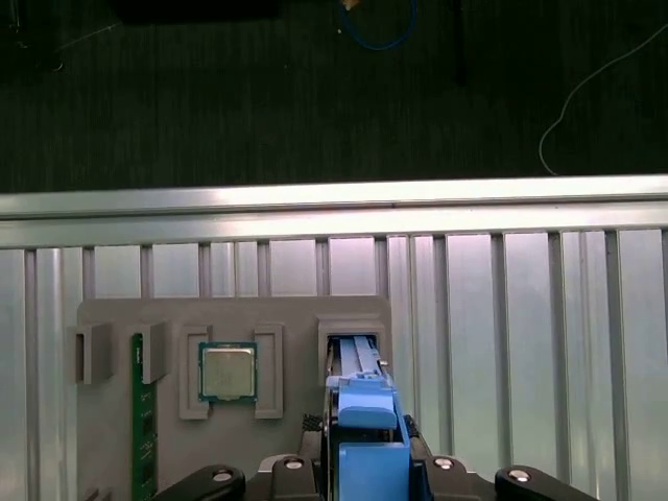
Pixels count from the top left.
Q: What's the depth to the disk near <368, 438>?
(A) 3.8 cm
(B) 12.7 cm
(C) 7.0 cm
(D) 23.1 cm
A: (B)
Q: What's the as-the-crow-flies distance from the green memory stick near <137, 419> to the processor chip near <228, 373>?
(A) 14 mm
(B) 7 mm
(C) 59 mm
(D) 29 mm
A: (C)
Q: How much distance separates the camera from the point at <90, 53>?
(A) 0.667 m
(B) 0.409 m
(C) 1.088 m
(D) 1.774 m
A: (C)
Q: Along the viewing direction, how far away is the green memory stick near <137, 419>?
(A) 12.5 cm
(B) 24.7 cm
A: (B)
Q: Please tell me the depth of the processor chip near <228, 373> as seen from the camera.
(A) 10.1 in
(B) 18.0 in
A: (A)
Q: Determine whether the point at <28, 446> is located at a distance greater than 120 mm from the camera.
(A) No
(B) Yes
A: (B)
